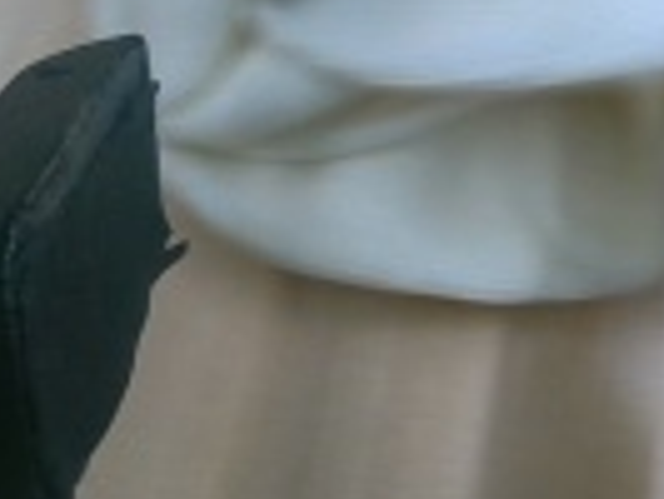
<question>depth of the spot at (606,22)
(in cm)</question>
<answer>9.2 cm.</answer>
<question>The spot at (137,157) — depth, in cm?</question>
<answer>9.0 cm.</answer>
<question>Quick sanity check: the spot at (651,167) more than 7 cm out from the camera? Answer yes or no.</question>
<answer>Yes.</answer>
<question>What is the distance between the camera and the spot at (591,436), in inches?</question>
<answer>5.0 in.</answer>
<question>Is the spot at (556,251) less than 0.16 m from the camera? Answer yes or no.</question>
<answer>Yes.</answer>
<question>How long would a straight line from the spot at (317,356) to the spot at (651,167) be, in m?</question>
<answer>0.048 m.</answer>
